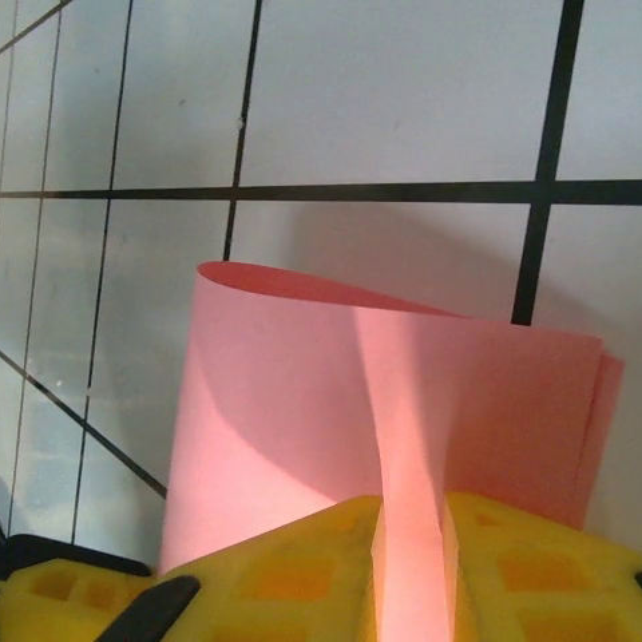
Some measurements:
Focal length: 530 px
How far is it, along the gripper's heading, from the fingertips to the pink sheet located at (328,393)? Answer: 1.6 centimetres ahead.
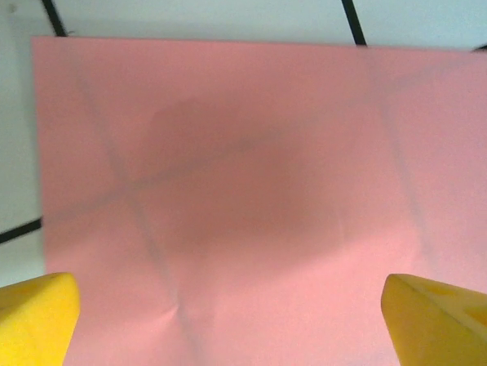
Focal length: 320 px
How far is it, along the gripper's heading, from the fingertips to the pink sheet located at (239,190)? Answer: 3.7 centimetres ahead.
